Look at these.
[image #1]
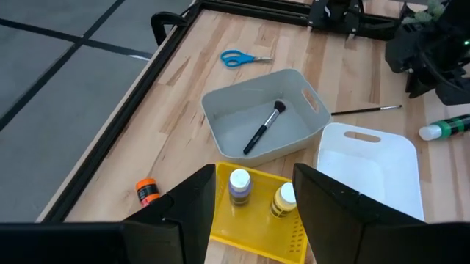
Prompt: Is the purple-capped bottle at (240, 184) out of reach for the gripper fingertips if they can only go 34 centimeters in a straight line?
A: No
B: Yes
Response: A

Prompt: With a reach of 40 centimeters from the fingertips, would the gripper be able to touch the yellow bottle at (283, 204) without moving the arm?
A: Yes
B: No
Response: A

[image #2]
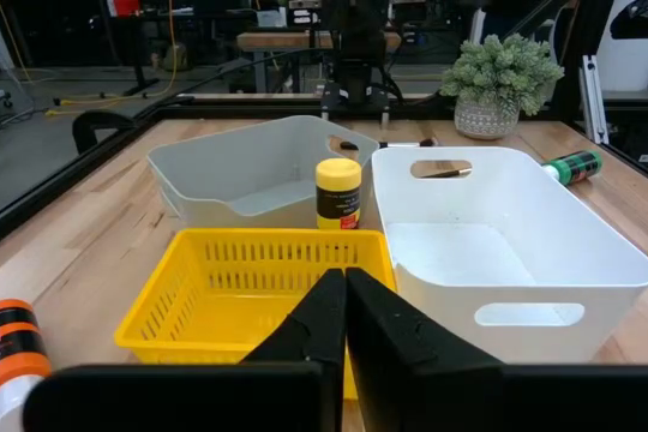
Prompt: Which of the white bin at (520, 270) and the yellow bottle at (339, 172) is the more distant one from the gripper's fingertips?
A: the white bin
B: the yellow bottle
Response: A

